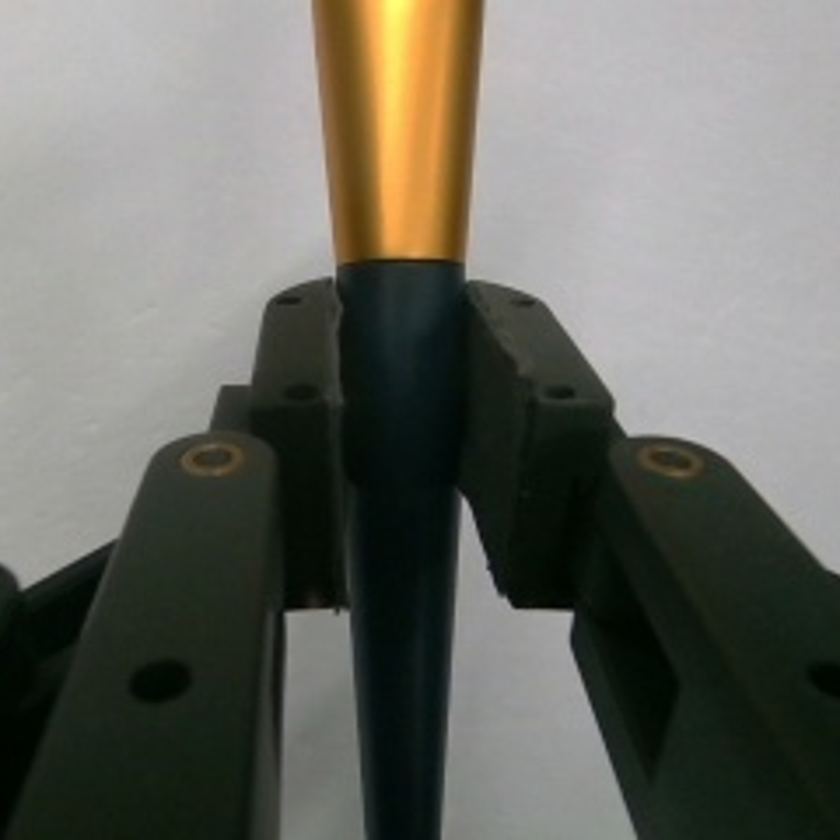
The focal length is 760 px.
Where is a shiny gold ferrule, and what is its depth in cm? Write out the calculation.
Pixel: (397, 120)
Endpoints: (323, 133), (474, 133)
Apparent size = 474 - 323 = 151 px
Actual size: about 1.8 cm
Depth = focal length * actual size / apparent size = 760 * 1.8 / 151 = 9.1 cm
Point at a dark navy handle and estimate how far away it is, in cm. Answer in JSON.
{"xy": [404, 579], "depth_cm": 9.7}
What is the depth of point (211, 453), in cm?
7.6
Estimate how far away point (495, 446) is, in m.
0.087
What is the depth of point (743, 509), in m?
0.069
